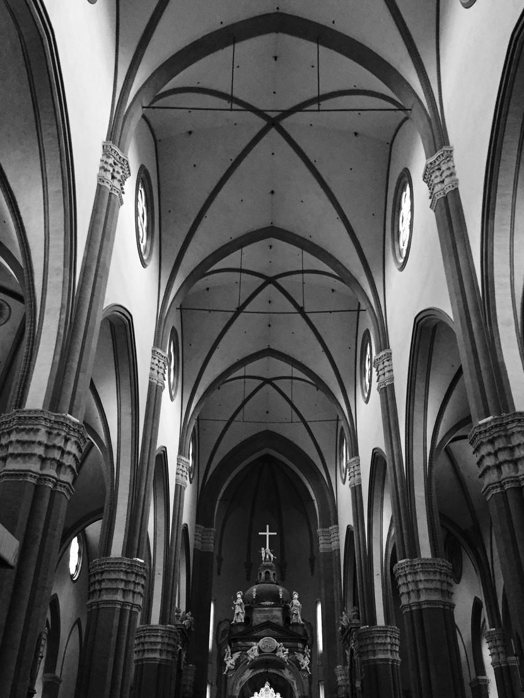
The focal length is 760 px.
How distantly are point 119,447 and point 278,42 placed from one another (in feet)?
32.9

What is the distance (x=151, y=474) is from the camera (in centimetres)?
1735

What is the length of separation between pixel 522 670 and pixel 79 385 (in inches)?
283

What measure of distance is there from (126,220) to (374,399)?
9.62 metres

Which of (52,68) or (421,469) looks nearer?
(52,68)

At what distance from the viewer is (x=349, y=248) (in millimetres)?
21268

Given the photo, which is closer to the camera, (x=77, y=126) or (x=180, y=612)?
(x=77, y=126)

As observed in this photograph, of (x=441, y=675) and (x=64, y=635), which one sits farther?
(x=64, y=635)

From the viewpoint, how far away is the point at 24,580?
9.27 metres

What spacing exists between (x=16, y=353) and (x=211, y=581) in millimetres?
15369

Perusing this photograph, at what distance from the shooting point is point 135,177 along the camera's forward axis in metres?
17.7

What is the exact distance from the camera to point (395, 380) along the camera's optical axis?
741 inches

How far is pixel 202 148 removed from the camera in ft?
65.1

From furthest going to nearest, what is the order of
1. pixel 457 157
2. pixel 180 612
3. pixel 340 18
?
pixel 180 612, pixel 340 18, pixel 457 157

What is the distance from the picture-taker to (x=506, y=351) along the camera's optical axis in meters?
11.4

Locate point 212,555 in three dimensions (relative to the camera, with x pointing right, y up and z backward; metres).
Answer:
(-1.96, -8.23, -30.33)

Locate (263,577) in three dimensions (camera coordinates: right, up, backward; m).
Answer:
(0.06, -9.71, -32.31)

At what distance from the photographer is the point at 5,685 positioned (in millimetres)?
8620

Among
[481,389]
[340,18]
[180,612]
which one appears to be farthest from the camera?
[180,612]

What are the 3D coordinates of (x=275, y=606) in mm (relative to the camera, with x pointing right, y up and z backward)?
(552, -10249, -30180)

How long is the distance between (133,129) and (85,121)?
248cm

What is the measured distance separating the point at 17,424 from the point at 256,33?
10947 mm

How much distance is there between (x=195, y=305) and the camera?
82.3ft
